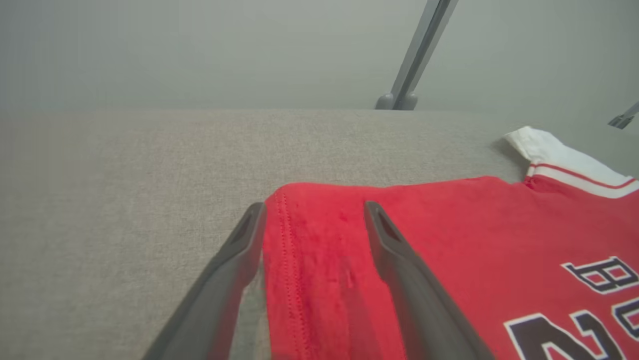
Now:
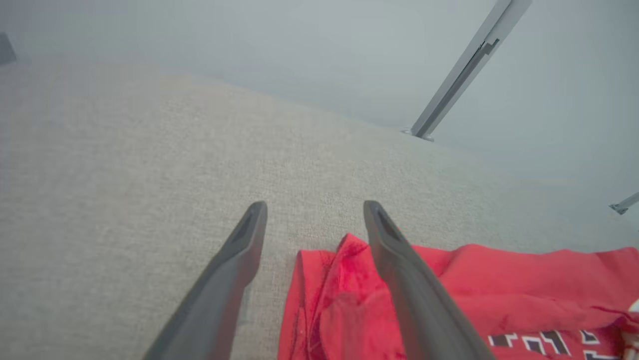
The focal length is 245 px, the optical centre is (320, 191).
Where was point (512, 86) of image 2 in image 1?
[489, 19]
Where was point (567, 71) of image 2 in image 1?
out of view
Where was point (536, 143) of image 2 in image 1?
[524, 76]
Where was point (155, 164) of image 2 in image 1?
[56, 287]
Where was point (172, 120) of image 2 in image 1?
[75, 204]
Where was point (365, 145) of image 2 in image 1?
[334, 154]
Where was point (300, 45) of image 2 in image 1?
[236, 31]
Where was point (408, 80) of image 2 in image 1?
[371, 40]
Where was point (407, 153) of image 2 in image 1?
[388, 147]
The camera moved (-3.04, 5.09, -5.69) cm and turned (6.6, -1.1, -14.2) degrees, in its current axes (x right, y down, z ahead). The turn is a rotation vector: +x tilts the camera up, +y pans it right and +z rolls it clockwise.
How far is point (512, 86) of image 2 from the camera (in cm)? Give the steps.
Same point in image 1: (489, 19)
Lens distortion: too large to triangulate
Depth by eye ≈ 60.8 cm
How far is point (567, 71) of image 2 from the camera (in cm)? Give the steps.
Same point in image 1: out of view, so can't triangulate
Depth by eye ≈ 58.0 cm
